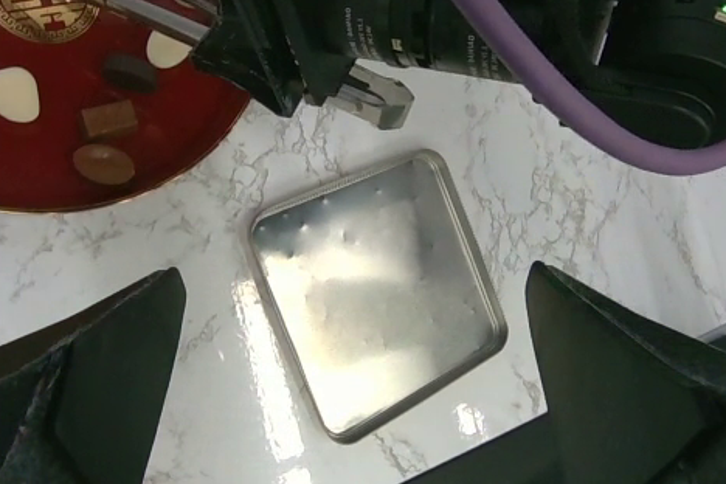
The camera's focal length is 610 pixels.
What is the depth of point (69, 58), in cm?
40.2
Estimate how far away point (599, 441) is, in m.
0.10
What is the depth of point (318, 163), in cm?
47.7
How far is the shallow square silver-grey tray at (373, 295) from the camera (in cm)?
48.7
